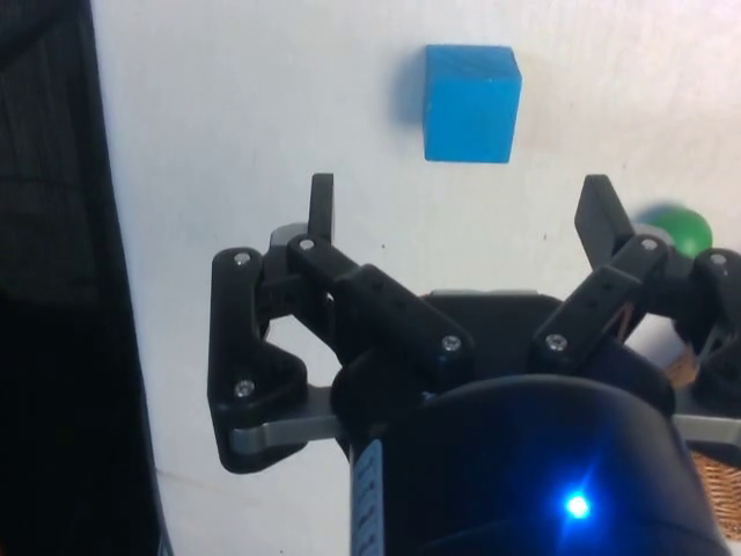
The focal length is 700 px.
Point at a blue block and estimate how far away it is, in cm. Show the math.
Pixel: (475, 81)
Edges: (470, 161), (474, 46)
Apparent size = √((474 - 470)² + (161 - 46)²) = 115 px
Real size ≈ 6.6 cm
Depth = focal length × real size / apparent size = 700 × 6.6 / 115 = 40.2 cm
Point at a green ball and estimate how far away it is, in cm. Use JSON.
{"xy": [688, 228], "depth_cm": 44.9}
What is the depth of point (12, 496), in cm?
70.8
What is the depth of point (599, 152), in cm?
45.3
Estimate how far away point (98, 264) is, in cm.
51.5
